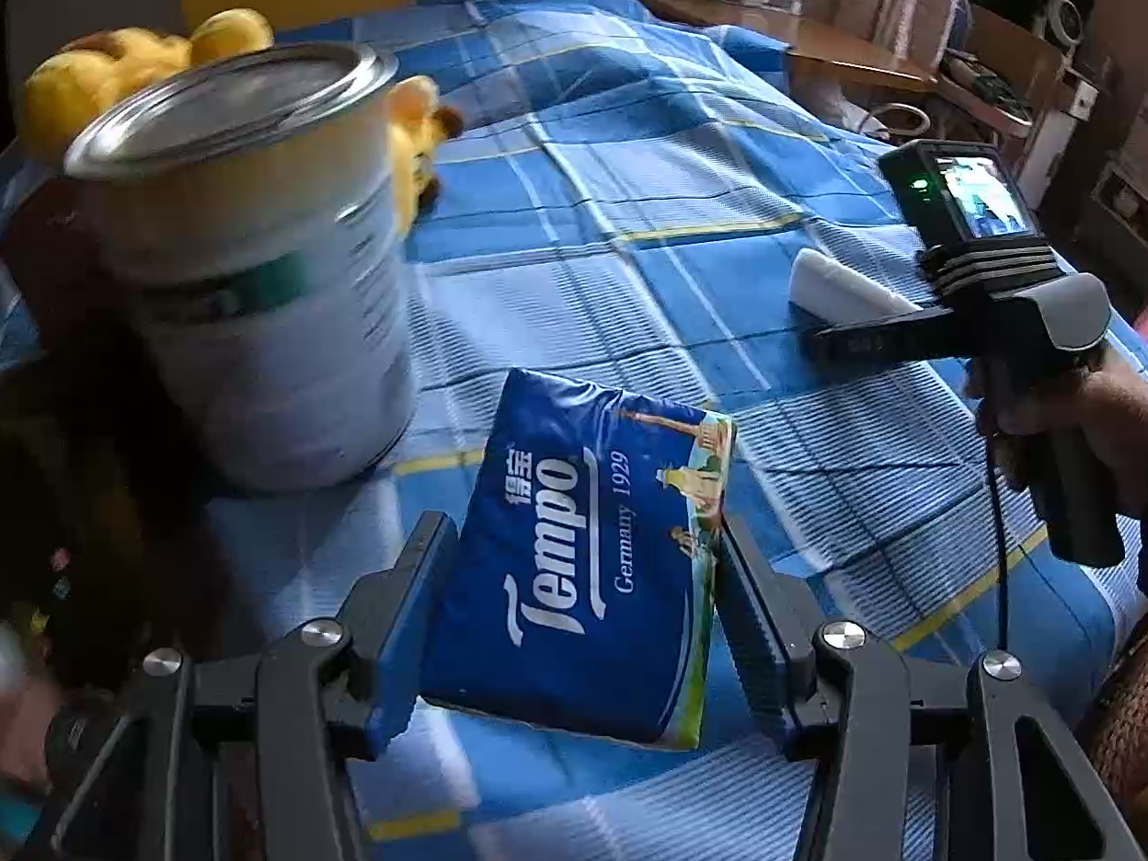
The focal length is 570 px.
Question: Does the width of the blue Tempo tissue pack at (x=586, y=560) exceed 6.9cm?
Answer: No.

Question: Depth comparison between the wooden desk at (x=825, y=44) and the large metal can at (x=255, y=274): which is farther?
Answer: The wooden desk.

